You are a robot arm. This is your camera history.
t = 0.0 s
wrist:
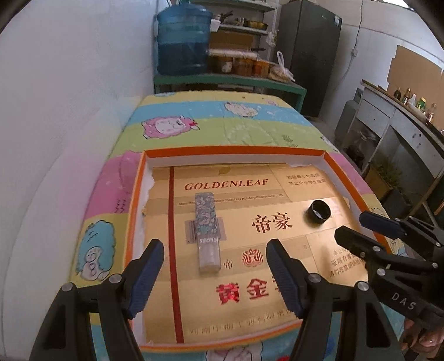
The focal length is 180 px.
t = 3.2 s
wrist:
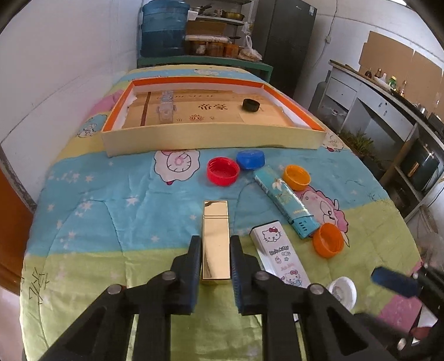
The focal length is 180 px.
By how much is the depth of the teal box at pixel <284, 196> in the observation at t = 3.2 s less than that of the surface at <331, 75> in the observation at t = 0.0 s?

1495 mm

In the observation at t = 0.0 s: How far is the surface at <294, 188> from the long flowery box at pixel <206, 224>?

about 145 mm

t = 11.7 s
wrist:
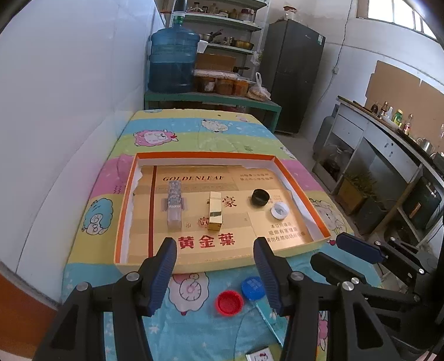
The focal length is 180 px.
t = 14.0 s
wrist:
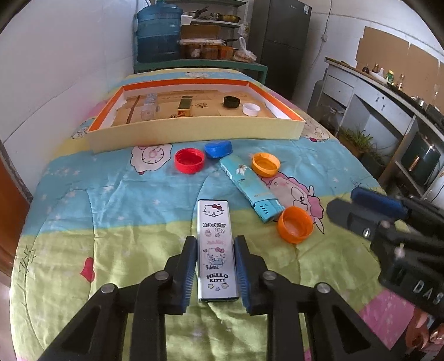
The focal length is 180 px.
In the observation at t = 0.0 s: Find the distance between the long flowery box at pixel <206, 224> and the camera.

about 166 mm

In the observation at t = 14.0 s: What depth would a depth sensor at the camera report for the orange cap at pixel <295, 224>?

about 142 mm

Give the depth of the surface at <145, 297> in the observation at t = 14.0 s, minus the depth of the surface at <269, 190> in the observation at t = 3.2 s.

-107 mm

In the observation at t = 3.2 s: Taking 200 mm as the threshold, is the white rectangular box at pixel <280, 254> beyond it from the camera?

nope

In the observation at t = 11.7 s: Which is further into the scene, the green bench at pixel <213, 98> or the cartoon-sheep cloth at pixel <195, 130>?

the green bench

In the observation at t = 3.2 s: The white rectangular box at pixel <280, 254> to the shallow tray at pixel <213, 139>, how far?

about 138 mm

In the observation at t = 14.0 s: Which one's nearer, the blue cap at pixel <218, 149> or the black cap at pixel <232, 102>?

the blue cap

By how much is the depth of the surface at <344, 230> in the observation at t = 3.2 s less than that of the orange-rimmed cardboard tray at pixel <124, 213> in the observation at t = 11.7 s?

64 mm

